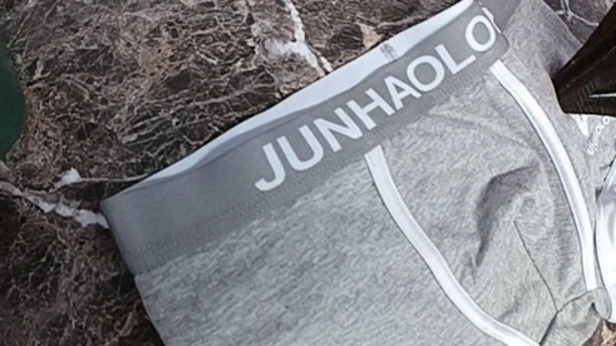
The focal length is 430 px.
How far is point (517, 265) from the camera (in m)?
0.206
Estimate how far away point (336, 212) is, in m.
0.190
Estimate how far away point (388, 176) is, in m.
0.197
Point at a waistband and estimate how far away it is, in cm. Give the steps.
Location: (289, 148)
Edges: (303, 89), (350, 163)
Size in the image = √((350 - 303)² + (163 - 89)²) = 88 px
True size ≈ 4.1 cm
Distance from the camera = focal length · true size / size in the image = 430 · 4.1 / 88 = 20.0 cm
